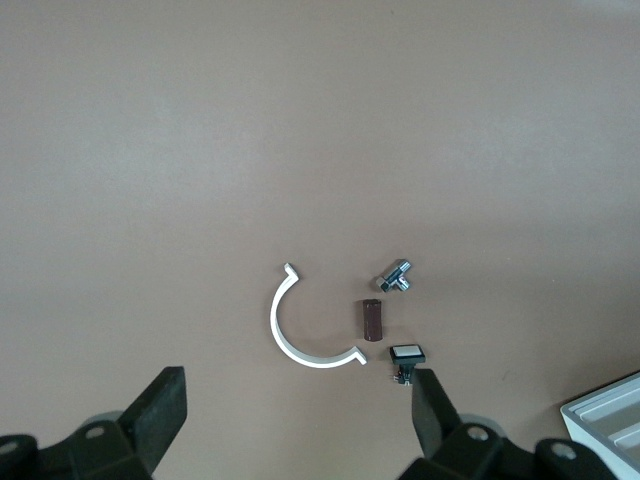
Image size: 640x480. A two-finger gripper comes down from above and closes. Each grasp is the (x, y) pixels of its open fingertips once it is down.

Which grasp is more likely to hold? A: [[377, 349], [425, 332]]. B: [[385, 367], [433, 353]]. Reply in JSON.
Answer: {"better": "B", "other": "slips"}

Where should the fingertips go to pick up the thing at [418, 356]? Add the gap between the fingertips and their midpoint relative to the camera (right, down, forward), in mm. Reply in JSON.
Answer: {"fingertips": [[390, 368], [429, 356]], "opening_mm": 66, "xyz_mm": [141, 192, 629]}

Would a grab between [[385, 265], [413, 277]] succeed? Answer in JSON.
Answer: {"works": true}

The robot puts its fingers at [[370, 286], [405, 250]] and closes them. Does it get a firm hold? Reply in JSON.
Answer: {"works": false, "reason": "slips"}

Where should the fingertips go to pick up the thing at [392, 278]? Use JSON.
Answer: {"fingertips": [[385, 264], [407, 292]]}

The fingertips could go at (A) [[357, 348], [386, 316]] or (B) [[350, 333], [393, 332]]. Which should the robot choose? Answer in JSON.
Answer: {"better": "B", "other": "slips"}

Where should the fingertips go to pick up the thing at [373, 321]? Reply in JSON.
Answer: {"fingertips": [[357, 319], [386, 317]]}

